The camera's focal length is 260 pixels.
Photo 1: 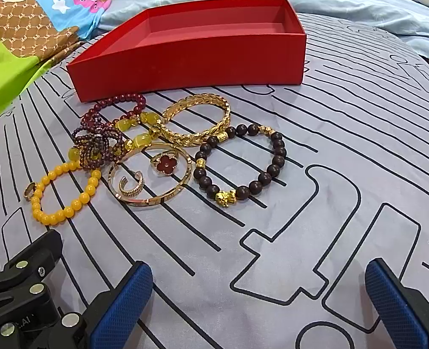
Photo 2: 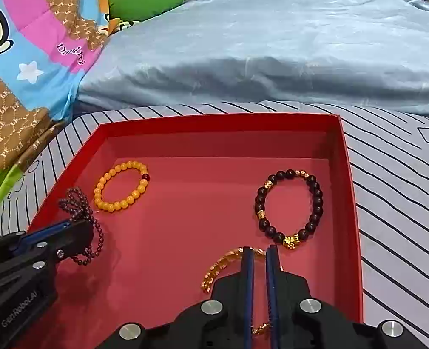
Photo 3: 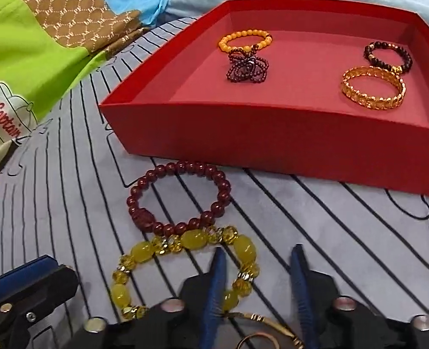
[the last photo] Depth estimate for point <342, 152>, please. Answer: Roughly 11.9 centimetres
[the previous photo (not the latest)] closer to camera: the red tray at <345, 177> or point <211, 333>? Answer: Point <211, 333>
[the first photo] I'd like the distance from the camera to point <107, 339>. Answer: Roughly 6.9 centimetres
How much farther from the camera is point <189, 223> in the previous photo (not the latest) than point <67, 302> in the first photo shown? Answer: 9.2 centimetres
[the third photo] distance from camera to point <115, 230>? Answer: Roughly 16.1 centimetres
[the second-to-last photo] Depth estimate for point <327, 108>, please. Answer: Roughly 27.9 centimetres
